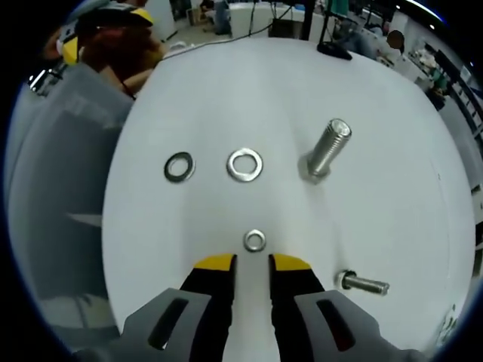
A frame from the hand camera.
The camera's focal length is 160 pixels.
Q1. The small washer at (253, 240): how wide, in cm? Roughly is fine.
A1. 2 centimeters

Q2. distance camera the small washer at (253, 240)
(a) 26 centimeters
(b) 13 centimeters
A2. b

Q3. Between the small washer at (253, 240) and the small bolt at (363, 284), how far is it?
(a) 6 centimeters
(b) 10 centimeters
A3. b

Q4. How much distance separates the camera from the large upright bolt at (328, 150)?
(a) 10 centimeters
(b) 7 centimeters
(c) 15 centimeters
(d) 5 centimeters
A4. a

